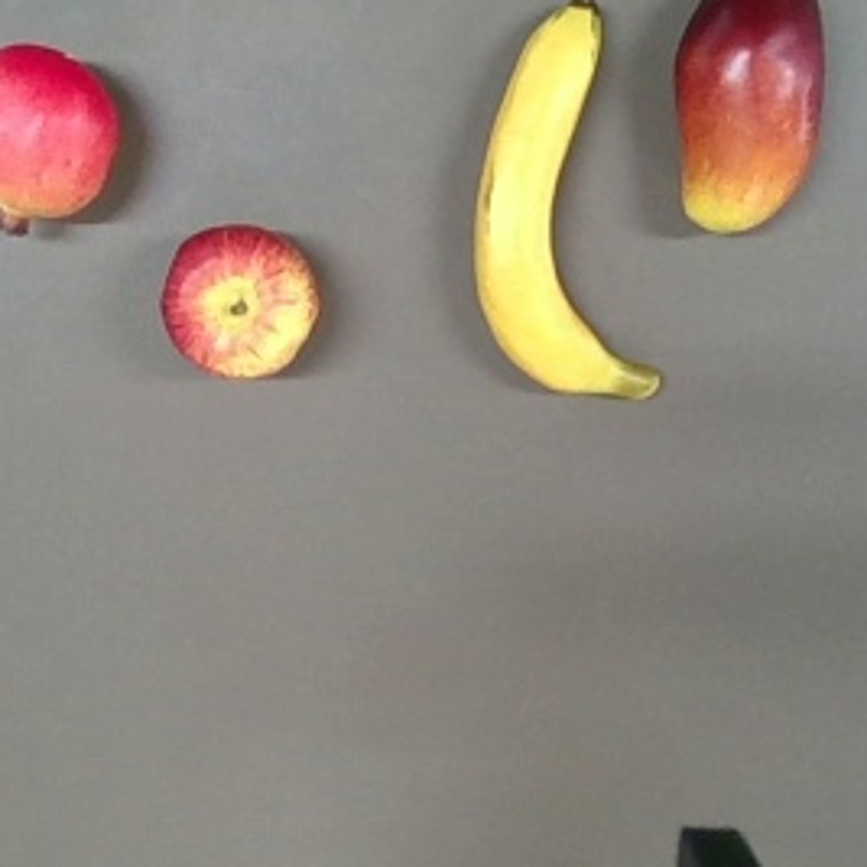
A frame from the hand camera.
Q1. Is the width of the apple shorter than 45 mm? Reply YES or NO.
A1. NO

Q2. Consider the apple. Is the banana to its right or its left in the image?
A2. right

